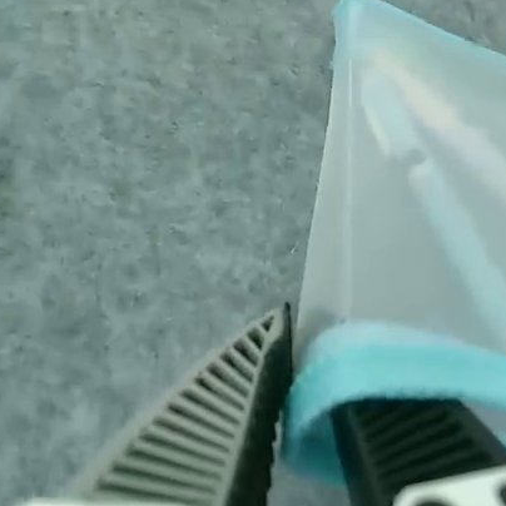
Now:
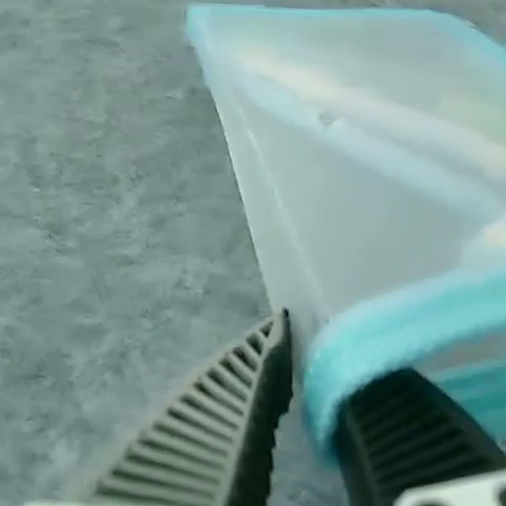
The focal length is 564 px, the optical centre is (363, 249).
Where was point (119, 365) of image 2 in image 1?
[155, 341]
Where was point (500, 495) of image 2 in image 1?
on the gripper
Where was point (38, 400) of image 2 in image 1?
[70, 357]
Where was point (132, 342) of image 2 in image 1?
[171, 321]
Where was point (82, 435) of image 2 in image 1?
[105, 401]
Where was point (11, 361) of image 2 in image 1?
[52, 313]
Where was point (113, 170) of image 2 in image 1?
[186, 143]
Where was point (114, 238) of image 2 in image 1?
[174, 212]
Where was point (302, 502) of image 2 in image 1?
out of view
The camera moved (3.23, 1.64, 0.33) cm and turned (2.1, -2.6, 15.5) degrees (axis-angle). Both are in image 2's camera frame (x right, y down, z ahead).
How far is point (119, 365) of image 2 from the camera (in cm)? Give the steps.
In image 1: (155, 341)
Lens distortion: small
With the camera's turn undone = (155, 341) rotated by (-2.1, 2.6, -15.5) degrees = (216, 409)
Parallax in x = 216 - 119 = 97 px
Pixels from centre = 216 - 363 = -147 px
Depth = (focal length * move right - pixels from centre * move ahead) / parallax = (564 * 3.23 - (-147) * 0.33) / 97 = (1821.72 - (-48.51)) / 97 = 1870.23 / 97 = 19.3 cm
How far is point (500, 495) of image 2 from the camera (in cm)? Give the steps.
In image 1: it moves with the camera, so can't triangulate
Depth: about 7.5 cm
